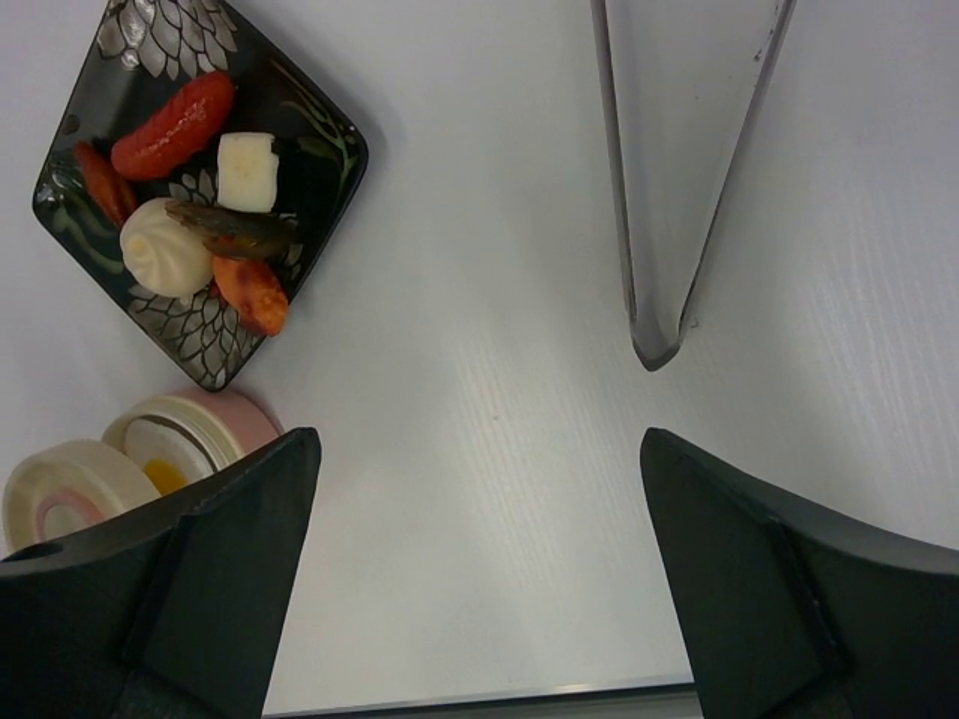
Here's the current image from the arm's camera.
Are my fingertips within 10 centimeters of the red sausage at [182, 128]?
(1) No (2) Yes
1
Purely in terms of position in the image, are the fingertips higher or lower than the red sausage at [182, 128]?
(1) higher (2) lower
2
